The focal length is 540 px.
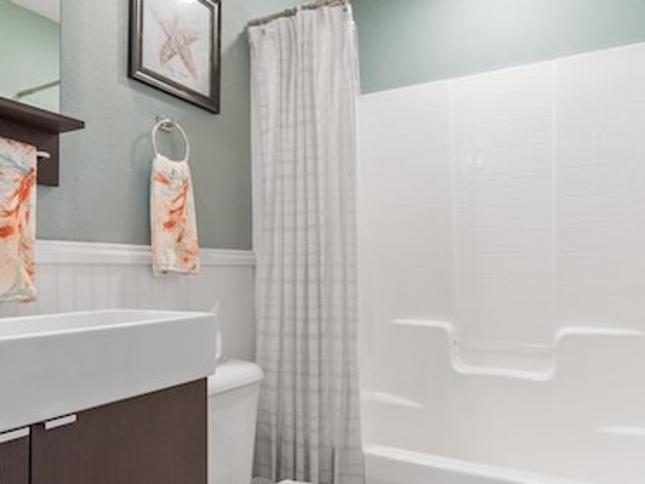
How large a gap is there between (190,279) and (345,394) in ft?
2.03

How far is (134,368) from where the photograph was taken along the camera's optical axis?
0.85 m

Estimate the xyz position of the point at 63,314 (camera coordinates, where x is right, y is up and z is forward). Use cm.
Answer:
(-59, -16, 117)

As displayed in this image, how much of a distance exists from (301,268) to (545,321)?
42.2 inches

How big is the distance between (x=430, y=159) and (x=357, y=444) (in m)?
1.33

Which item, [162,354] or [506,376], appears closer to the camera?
[162,354]

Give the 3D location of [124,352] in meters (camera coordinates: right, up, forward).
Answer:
(-0.32, -0.18, 0.84)

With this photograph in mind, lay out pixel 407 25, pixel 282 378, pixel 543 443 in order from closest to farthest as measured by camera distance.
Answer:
pixel 282 378 → pixel 543 443 → pixel 407 25

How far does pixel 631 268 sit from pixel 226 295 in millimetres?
1512

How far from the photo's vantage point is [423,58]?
266 centimetres

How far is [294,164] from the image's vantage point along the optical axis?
1.85 m

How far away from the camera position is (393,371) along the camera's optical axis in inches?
95.8

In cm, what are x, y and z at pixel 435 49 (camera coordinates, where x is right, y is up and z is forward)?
(51, 87, 264)

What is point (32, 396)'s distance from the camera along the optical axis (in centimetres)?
68

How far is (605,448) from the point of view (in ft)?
6.72

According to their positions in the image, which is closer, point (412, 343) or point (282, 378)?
point (282, 378)

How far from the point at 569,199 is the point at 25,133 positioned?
194 cm

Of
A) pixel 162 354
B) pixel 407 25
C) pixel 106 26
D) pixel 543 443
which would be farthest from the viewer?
pixel 407 25

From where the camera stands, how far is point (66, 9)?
1372 mm

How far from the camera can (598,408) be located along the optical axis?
6.86 ft

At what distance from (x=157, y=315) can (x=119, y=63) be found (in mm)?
773

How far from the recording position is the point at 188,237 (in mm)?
1606
